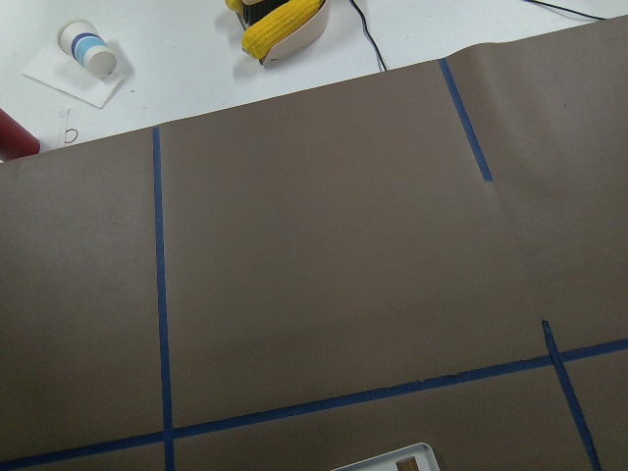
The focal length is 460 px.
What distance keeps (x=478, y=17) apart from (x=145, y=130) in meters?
0.57

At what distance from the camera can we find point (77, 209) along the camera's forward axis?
23.61 inches

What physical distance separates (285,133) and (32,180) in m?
0.36

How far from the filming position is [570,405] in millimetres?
433

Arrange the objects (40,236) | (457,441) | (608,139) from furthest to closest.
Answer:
1. (40,236)
2. (608,139)
3. (457,441)

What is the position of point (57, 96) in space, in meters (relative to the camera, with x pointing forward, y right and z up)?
(0.825, -0.466, 0.257)

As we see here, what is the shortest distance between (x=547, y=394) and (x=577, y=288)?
4.54 inches

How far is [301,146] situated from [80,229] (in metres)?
0.30

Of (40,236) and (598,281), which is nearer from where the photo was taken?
(598,281)

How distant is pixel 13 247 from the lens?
59.0 centimetres

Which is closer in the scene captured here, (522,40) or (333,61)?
(522,40)

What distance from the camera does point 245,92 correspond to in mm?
772

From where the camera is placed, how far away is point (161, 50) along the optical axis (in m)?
0.83

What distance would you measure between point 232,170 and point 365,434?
351 millimetres

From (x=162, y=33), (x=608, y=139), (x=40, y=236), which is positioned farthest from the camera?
(x=162, y=33)

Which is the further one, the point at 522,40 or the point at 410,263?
the point at 522,40

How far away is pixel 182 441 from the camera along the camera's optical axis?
0.47 m

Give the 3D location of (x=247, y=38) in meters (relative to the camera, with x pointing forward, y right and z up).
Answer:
(0.743, -0.109, 0.325)

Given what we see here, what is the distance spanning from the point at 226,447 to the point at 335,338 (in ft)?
0.51

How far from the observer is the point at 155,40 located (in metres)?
0.85

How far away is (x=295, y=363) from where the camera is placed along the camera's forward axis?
1.588ft

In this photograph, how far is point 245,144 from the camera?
603 mm

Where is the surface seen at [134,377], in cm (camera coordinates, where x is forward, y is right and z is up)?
(50.2, -19.8, -15.3)
